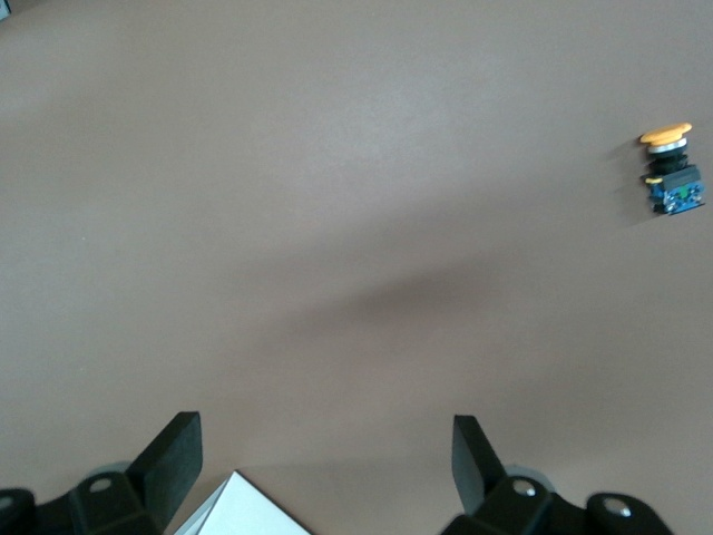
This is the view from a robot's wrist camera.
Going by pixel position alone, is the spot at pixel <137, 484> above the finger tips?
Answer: No.
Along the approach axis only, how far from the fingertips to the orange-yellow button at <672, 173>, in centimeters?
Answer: Approx. 24.9 cm.
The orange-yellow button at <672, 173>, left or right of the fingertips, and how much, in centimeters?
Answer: 30.7 cm right.
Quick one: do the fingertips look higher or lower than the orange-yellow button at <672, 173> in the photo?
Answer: Lower.
